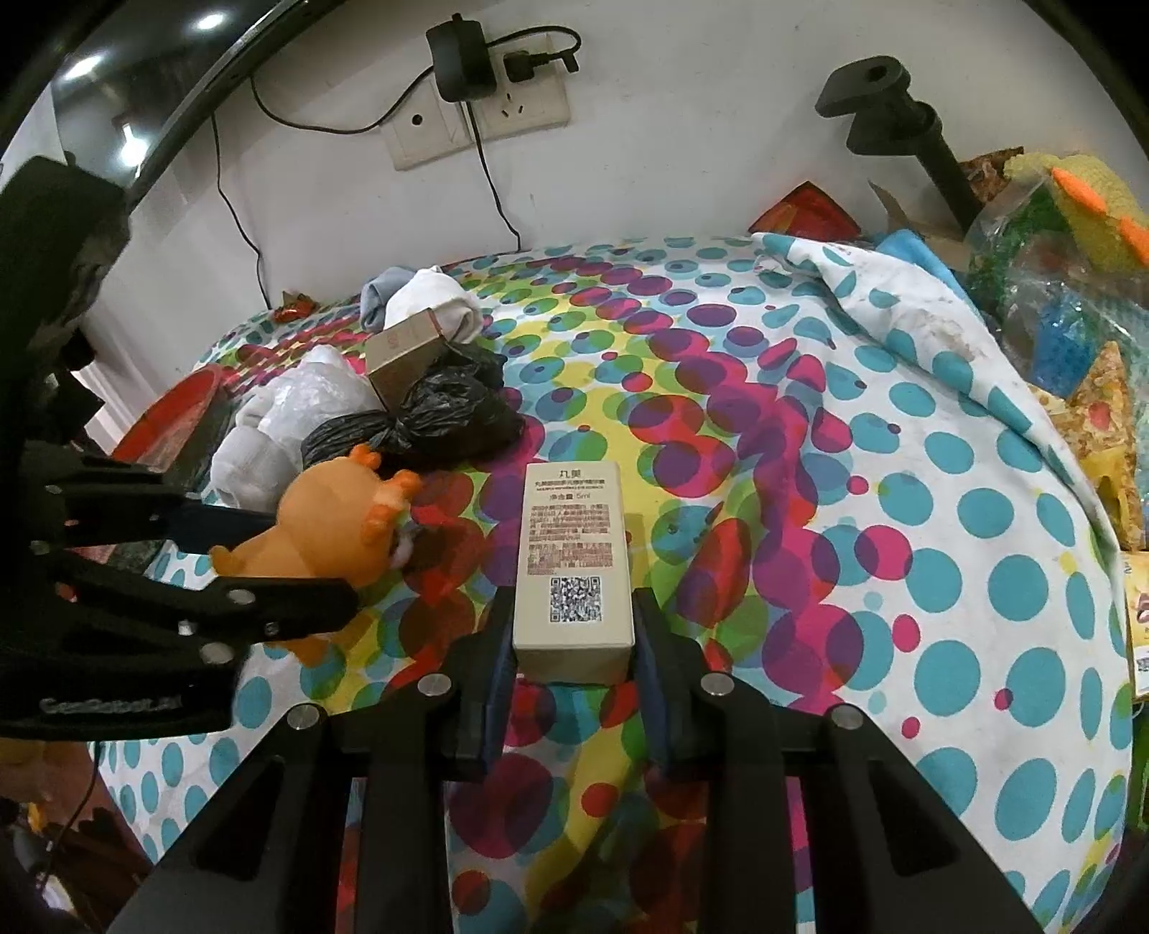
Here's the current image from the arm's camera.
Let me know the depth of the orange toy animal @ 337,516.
130 millimetres, roughly.

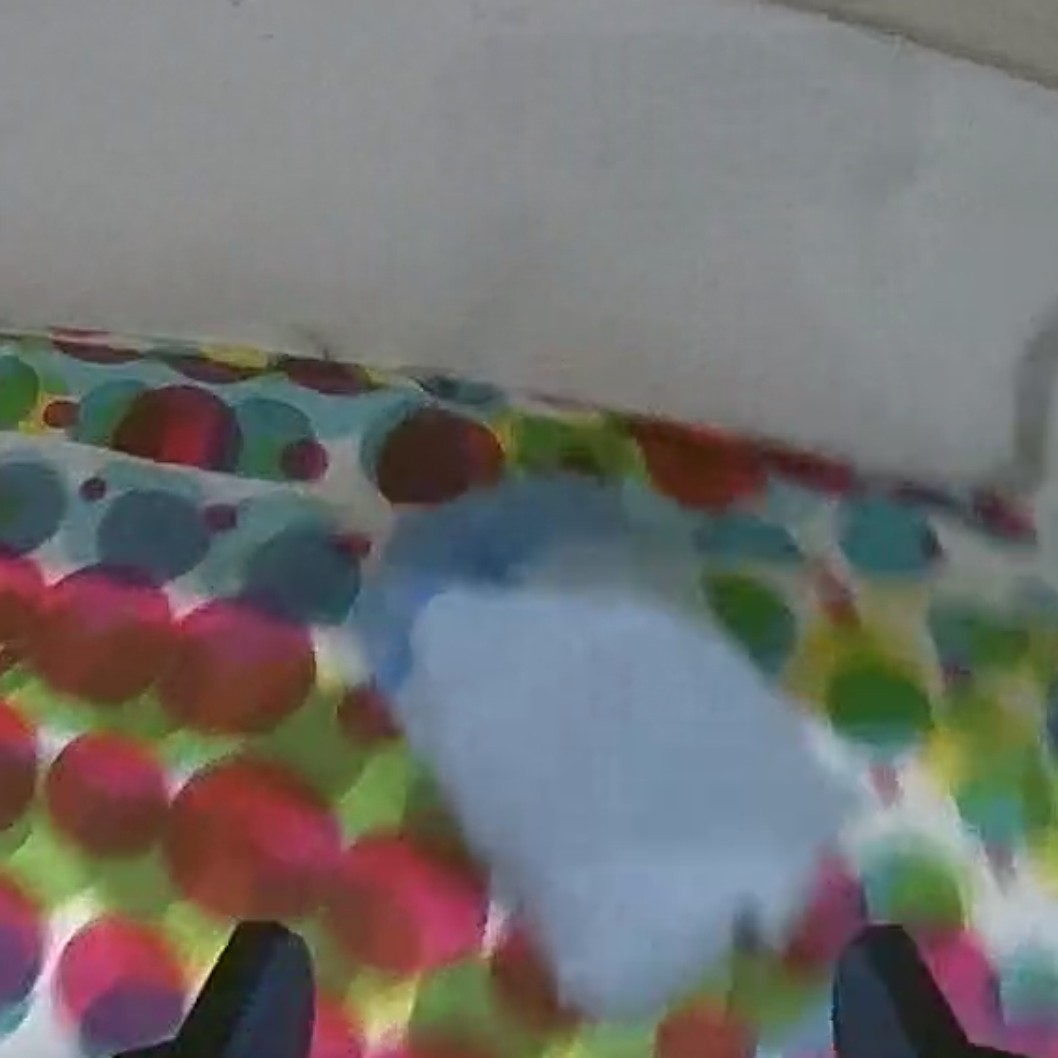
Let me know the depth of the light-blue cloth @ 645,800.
175 millimetres, roughly.

